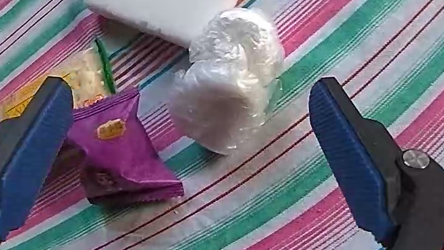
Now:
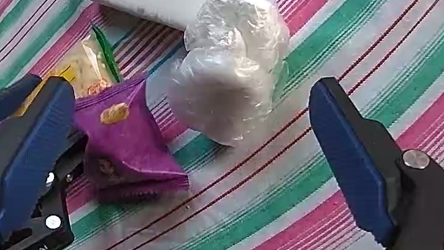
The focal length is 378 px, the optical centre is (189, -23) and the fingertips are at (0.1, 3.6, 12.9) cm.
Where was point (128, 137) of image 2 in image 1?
[126, 151]
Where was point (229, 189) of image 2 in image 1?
[218, 196]
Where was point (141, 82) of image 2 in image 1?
[136, 95]
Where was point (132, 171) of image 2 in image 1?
[130, 182]
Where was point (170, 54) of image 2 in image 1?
[167, 68]
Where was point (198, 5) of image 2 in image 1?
[203, 22]
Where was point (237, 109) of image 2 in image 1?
[234, 118]
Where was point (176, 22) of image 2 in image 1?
[178, 37]
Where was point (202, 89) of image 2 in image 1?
[205, 97]
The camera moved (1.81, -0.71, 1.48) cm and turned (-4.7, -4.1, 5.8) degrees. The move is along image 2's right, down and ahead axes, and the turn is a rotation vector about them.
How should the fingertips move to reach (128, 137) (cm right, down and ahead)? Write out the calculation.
In image 1: (126, 151)
Lens distortion: large, but it mostly cancels out here
With the camera's turn undone = (126, 151) rotated by (4.7, 4.1, -5.8) degrees = (171, 117)
Parallax in x = 171 - 128 = 43 px
Pixels from centre = 171 - 189 = -18 px
Depth = (focal length * move right - pixels from centre * move ahead) / parallax = (378 * 1.81 - (-18) * 1.48) / 43 = (684.18 - (-26.64)) / 43 = 710.82 / 43 = 16.5 cm
Right of the camera: about -2.9 cm
Down from the camera: about 7.5 cm
Offset = (right, down, depth) - fingertips = (-2.9, 7.5, 16.5) - (0.1, 3.6, 12.9) = (-3.0, 3.9, 3.6) cm
Between the fingers? no
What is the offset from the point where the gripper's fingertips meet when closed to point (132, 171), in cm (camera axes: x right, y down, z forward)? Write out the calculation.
In image 1: (130, 182)
Lens distortion: large, but it mostly cancels out here
With the camera's turn undone = (130, 182) rotated by (4.7, 4.1, -5.8) degrees = (178, 146)
Parallax in x = 178 - 132 = 46 px
Pixels from centre = 178 - 189 = -11 px
Depth = (focal length * move right - pixels from centre * move ahead) / parallax = (378 * 1.81 - (-11) * 1.48) / 46 = (684.18 - (-16.28)) / 46 = 700.46 / 46 = 15.2 cm
Right of the camera: about -2.6 cm
Down from the camera: about 8.7 cm
Offset = (right, down, depth) - fingertips = (-2.6, 8.7, 15.2) - (0.1, 3.6, 12.9) = (-2.7, 5.1, 2.3) cm
Between the fingers? no
